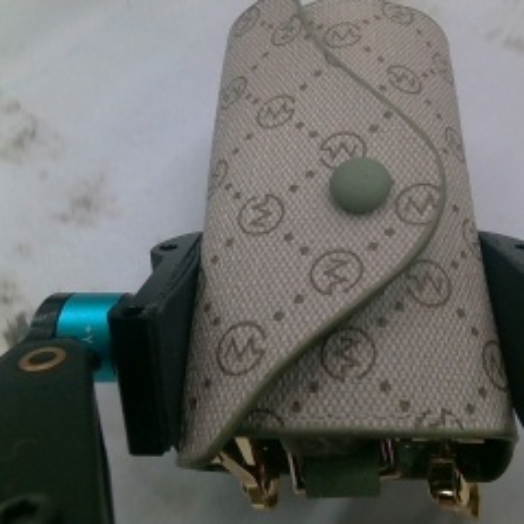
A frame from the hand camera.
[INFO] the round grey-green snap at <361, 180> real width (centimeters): 1.0
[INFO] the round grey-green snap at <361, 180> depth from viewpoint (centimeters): 7.8
